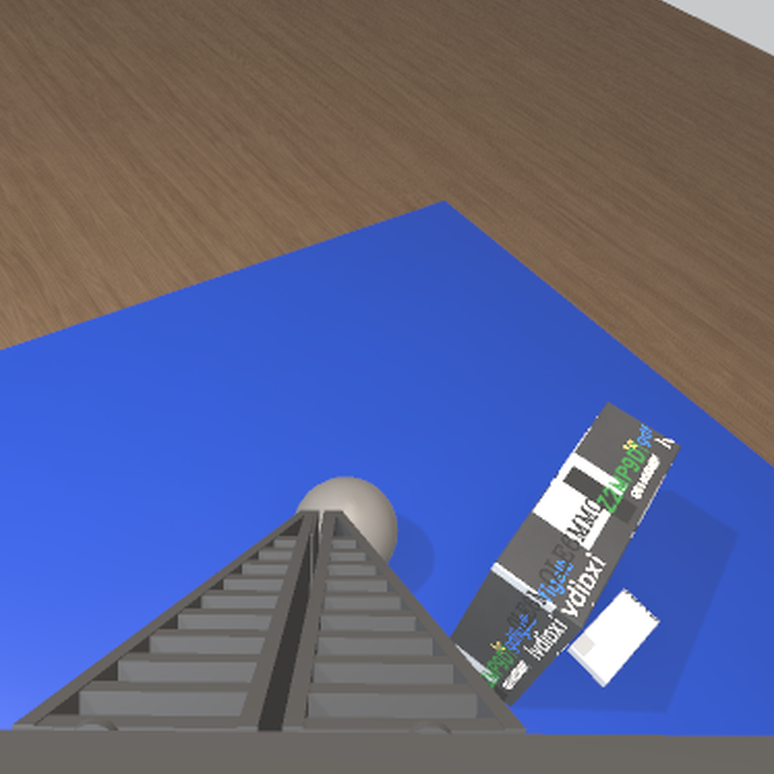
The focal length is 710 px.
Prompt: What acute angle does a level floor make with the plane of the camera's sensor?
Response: 42°

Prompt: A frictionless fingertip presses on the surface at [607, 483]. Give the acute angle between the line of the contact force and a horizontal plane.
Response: 90°

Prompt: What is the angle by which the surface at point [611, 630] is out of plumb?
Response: 90°

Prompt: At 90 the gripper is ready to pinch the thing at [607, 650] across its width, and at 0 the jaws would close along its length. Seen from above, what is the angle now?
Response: 42°

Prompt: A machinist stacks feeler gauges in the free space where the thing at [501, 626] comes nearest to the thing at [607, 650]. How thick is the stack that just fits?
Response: 12mm

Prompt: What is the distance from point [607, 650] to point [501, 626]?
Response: 111mm

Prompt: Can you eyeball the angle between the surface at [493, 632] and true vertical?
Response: 0°

